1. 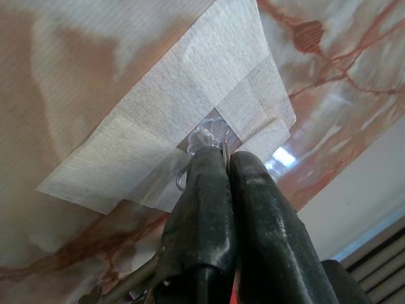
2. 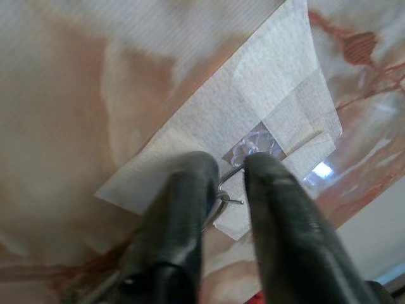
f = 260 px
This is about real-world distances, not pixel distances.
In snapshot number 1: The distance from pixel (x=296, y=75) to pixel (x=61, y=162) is 4.7 inches.
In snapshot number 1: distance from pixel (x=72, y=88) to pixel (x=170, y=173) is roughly 2.4 inches
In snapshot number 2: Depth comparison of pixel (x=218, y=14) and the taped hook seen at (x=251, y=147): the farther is the taped hook seen at (x=251, y=147).
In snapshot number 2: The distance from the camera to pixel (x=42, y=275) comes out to 4.3 inches.
